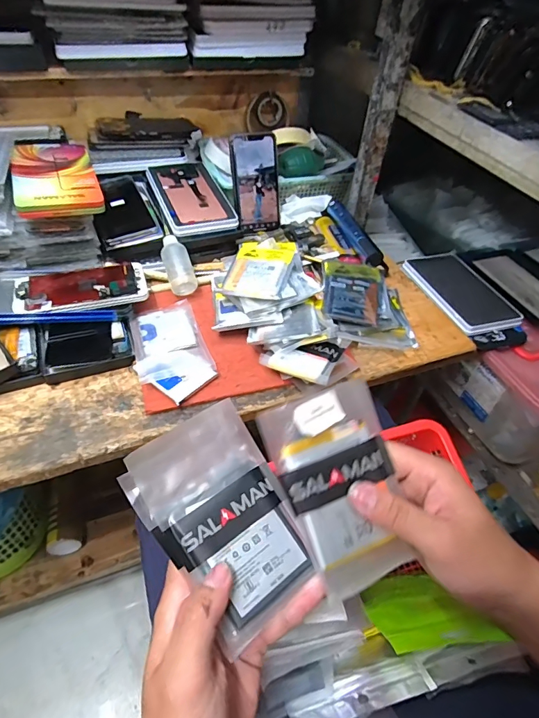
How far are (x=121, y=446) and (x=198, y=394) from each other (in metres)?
0.095

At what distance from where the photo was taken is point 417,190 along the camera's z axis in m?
0.965

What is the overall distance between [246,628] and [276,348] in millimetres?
293

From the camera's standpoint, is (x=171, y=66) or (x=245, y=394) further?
(x=171, y=66)

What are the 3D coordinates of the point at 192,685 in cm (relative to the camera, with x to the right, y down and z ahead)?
(-3.9, 16.7, 21.5)

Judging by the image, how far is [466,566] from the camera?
0.256 meters

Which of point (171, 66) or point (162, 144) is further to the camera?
point (162, 144)

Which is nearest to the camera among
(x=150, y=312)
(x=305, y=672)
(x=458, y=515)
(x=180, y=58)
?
(x=458, y=515)

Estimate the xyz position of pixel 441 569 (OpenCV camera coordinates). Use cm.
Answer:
(10.6, 13.1, 26.1)

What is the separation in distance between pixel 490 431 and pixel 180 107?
2.379 ft

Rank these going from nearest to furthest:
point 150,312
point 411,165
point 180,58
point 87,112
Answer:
point 150,312 < point 180,58 < point 87,112 < point 411,165

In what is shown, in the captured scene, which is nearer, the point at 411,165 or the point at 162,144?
the point at 162,144

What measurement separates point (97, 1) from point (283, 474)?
0.623 m

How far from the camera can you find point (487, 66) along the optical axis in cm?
50.5

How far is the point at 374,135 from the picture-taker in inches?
23.78

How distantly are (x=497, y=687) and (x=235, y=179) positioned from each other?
65.8 centimetres

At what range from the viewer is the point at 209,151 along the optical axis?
71.2cm

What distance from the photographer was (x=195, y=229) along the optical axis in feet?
1.995

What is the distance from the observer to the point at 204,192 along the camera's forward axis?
2.145 feet

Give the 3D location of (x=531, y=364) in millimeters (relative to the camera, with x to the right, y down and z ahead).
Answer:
(358, 8, 576)

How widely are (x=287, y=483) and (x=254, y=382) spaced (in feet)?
0.710

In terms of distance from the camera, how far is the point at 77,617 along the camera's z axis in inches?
34.22

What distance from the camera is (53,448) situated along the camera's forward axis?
41.7cm
